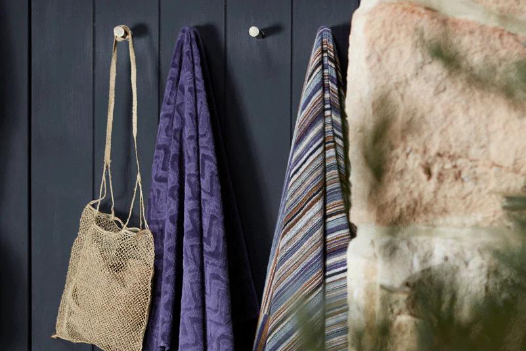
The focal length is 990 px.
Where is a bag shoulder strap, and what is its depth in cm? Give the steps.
Location: (134, 131)
Opposite edges: (121, 25), (125, 226)
Span in the image = √((125 - 121)² + (226 - 25)²) = 201 px
Real span ≈ 38.8 cm
Distance from the camera = focal length · real span / span in the image = 990 · 38.8 / 201 = 191.1 cm
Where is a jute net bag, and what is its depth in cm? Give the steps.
Location: (111, 258)
Opposite edges: (105, 350), (125, 28)
Span in the image = √((125 - 105)² + (350 - 28)²) = 323 px
Real span ≈ 60.9 cm
Distance from the camera = focal length · real span / span in the image = 990 · 60.9 / 323 = 186.7 cm
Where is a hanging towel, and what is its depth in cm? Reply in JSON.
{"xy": [188, 273], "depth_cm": 183.6}
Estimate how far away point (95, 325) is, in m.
1.869
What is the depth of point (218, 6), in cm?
193.0
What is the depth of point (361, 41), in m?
1.163
